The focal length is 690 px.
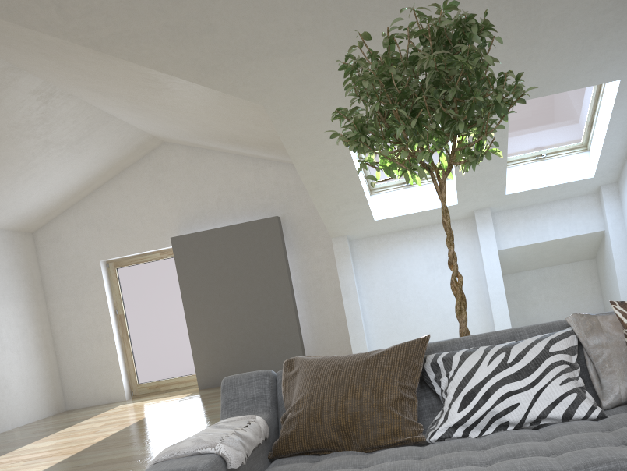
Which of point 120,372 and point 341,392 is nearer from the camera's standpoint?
point 341,392

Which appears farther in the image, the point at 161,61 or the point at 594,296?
the point at 594,296

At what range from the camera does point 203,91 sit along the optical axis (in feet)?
21.1

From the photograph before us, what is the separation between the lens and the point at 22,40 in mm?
5887

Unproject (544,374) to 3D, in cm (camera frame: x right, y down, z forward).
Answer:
(71, 43, 207)

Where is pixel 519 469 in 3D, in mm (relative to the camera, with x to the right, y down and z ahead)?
(500, 566, 1610)

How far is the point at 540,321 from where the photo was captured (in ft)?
30.9

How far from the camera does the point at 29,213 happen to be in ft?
33.5

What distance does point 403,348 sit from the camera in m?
2.32

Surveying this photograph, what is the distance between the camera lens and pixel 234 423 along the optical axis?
2198mm

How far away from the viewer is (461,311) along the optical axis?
2848mm

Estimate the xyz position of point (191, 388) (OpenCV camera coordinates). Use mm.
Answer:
(-1839, 2312, 10385)

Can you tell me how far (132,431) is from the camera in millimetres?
6757

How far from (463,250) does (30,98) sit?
5.30 metres

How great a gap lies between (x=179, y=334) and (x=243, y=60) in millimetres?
5699

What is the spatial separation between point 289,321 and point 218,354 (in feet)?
3.77

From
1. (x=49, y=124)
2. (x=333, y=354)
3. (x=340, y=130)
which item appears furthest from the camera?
(x=333, y=354)

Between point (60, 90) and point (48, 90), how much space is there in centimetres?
15

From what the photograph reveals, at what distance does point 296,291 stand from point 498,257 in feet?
9.91

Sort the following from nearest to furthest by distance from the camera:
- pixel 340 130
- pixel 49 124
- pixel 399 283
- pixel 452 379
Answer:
pixel 452 379, pixel 340 130, pixel 49 124, pixel 399 283

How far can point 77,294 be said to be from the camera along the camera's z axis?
35.2ft

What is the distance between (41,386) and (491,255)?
6.71 metres

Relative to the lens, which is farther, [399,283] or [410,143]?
[399,283]
